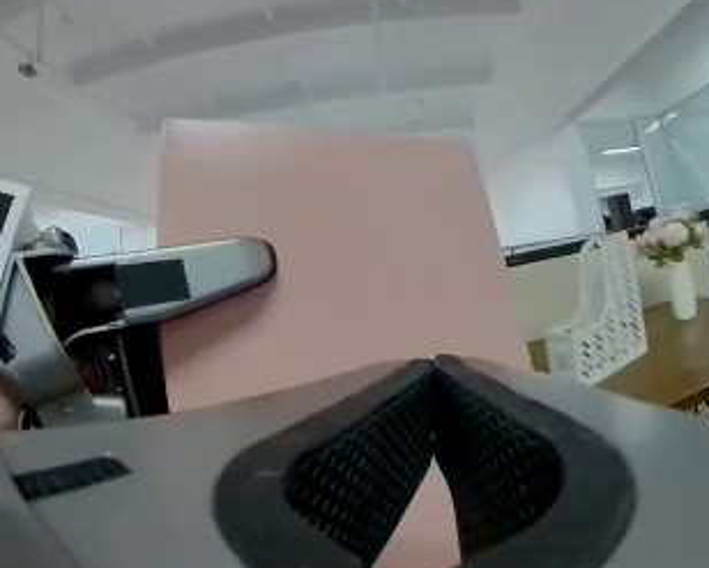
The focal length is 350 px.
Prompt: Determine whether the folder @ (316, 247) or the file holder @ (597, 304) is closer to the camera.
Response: the folder

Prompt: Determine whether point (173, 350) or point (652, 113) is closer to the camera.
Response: point (173, 350)

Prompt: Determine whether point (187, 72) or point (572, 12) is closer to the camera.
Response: point (572, 12)

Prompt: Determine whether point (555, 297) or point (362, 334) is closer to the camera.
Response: point (362, 334)

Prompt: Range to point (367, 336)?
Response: approx. 8.8 inches

